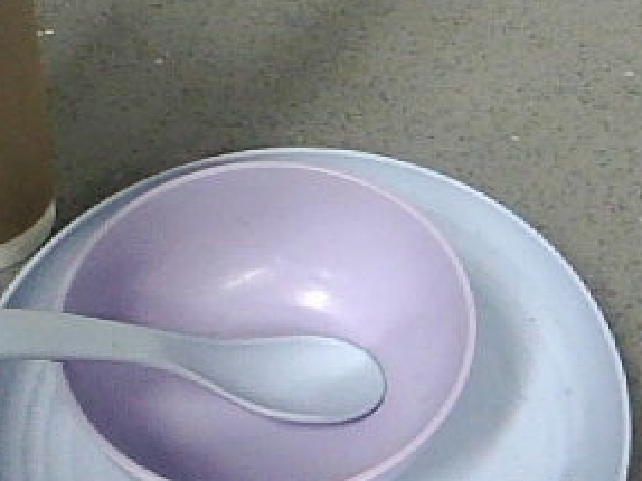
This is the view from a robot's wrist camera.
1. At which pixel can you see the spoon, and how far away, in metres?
<168, 361>, 0.36 meters
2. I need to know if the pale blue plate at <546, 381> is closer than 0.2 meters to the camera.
no
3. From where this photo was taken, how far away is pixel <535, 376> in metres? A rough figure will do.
0.40 meters
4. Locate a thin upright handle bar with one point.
no thin upright handle bar in view
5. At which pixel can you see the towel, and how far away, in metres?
not found
